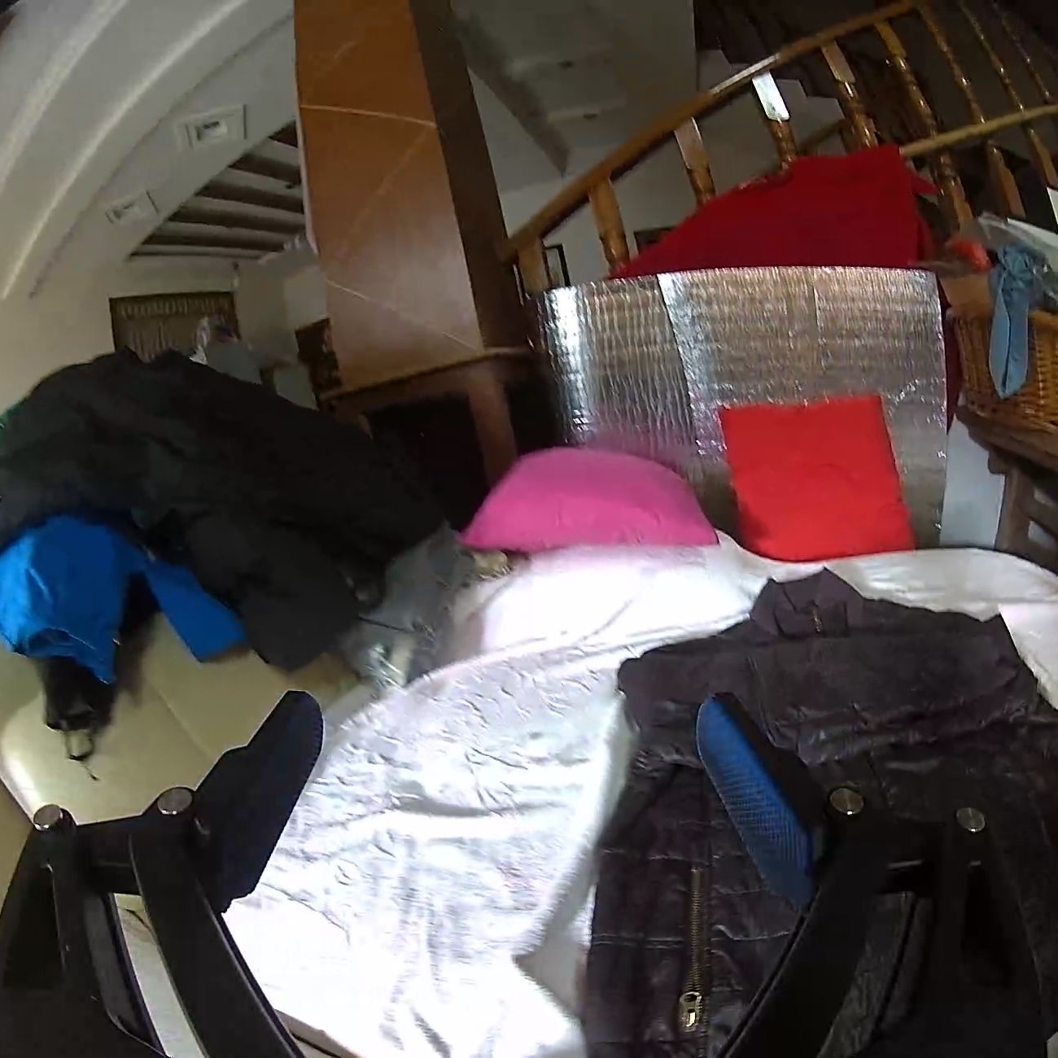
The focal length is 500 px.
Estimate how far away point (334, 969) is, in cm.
29.1
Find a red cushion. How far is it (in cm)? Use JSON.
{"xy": [818, 490], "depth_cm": 86.8}
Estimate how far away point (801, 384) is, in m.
0.949
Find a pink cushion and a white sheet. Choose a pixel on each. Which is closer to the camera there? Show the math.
Pink cushion: at (560, 497), depth ≈ 77.8 cm
White sheet: at (416, 912), depth ≈ 34.4 cm
Compare the depths: 34.4 < 77.8
Closer to the camera: white sheet
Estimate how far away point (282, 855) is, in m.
0.416
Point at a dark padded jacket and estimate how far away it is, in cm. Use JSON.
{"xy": [922, 710], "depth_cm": 33.6}
